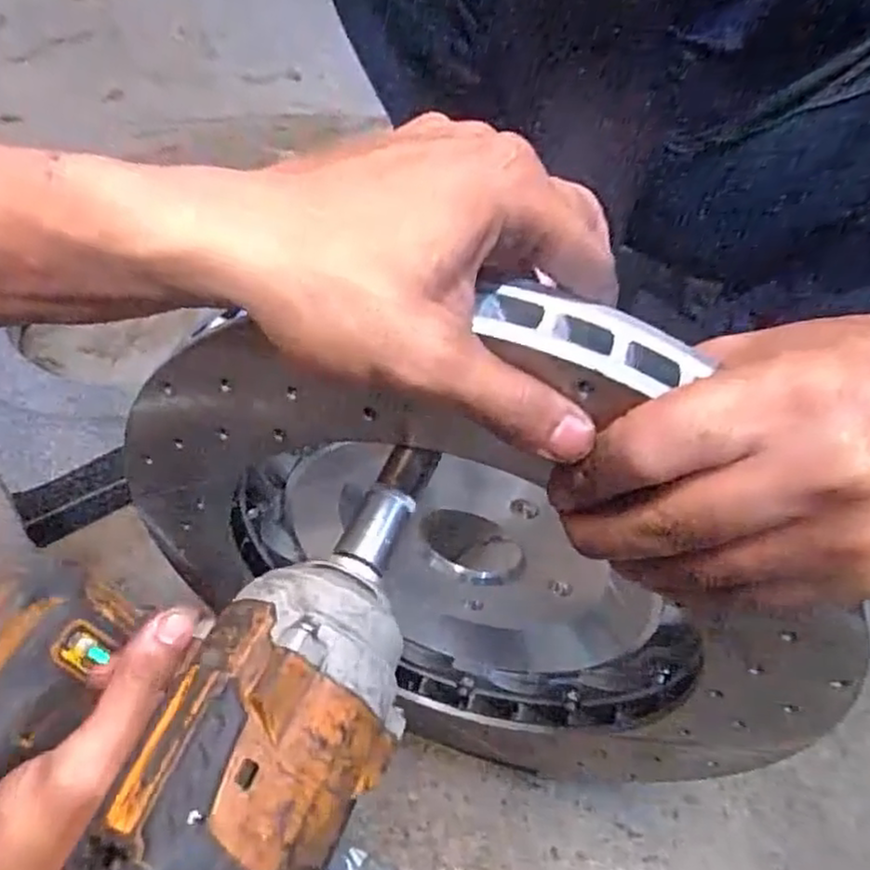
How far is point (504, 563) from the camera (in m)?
0.336
